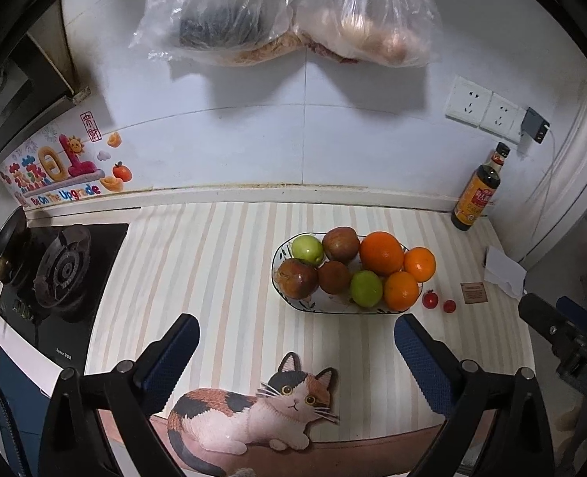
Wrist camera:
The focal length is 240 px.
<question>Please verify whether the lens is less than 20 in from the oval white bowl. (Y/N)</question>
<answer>Y.</answer>
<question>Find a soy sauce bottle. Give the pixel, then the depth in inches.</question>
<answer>x=477, y=192, 15.9 in</answer>
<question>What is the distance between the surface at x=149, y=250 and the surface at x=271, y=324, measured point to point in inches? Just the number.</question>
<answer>12.5</answer>
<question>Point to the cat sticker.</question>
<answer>x=251, y=406</answer>
